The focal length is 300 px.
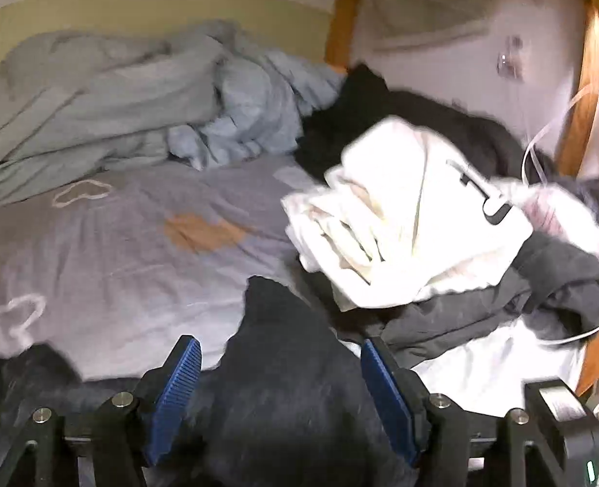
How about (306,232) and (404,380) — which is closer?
(404,380)

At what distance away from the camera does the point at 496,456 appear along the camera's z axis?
2.09 inches

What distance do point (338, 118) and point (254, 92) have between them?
0.240 metres

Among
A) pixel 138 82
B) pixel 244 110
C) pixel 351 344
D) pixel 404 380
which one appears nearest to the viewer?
pixel 404 380

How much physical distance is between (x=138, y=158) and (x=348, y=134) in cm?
51.7

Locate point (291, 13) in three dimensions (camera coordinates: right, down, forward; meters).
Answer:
(-0.013, -0.905, 0.912)

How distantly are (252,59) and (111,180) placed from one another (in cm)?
49.7

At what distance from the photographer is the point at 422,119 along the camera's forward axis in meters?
0.697

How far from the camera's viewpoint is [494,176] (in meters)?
0.613

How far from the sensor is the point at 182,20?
70.7 centimetres

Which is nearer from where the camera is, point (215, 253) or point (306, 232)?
point (306, 232)

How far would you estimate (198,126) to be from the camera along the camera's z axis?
0.672 metres

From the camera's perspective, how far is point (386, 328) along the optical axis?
28.0 cm

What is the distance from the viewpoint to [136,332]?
276 mm

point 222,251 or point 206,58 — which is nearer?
point 222,251

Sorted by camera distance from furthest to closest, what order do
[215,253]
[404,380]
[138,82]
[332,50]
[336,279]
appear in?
1. [332,50]
2. [138,82]
3. [215,253]
4. [336,279]
5. [404,380]

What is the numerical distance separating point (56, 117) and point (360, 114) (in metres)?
0.715

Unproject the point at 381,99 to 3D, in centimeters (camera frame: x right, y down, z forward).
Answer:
(22.2, -38.3, 70.5)

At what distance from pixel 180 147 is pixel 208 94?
0.152m

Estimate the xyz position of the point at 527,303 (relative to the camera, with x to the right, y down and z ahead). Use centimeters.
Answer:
(34.7, 8.2, 34.6)

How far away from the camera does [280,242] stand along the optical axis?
0.469 m

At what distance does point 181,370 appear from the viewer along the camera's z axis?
85 millimetres

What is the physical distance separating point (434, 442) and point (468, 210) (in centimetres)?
27.8
